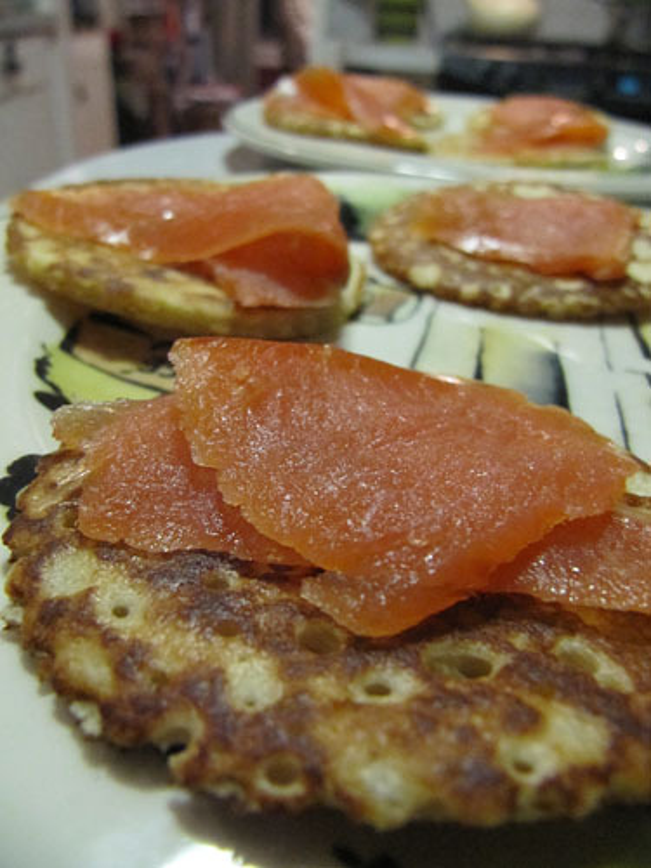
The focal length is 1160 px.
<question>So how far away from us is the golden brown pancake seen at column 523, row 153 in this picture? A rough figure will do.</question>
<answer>~48 centimeters</answer>
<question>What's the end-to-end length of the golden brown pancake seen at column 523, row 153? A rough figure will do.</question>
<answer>~7 centimeters</answer>
